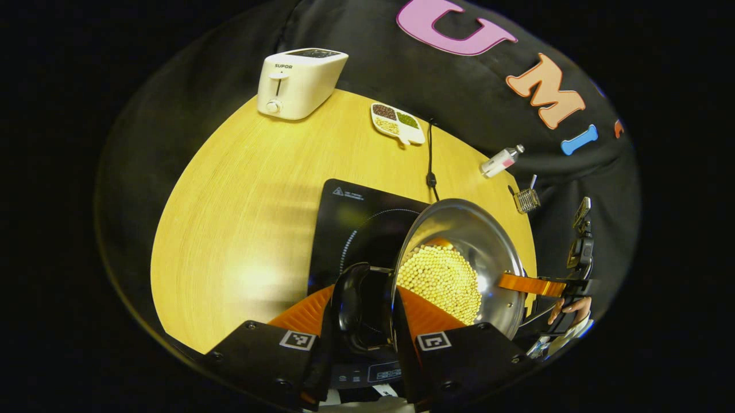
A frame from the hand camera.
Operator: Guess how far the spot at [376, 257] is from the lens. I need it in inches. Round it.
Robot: It's roughly 8 inches from the lens.
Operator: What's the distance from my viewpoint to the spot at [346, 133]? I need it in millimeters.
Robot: 371 millimeters from the camera.
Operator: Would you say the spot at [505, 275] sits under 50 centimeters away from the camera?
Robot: yes
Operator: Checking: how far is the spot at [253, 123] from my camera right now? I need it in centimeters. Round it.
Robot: That's 28 centimeters.
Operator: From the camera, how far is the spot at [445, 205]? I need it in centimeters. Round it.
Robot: About 19 centimeters from the camera.
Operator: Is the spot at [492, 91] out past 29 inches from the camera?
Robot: no
